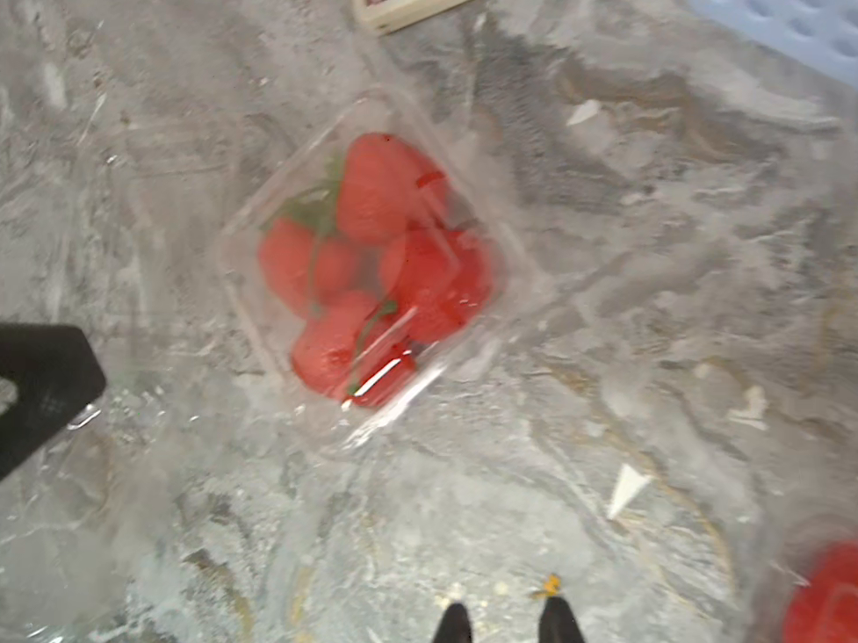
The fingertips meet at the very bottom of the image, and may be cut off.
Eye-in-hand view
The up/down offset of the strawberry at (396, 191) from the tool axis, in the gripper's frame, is 2.6 cm up.
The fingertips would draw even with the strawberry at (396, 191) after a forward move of 14.2 cm.
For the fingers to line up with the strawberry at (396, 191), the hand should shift 4.3 cm to the left.
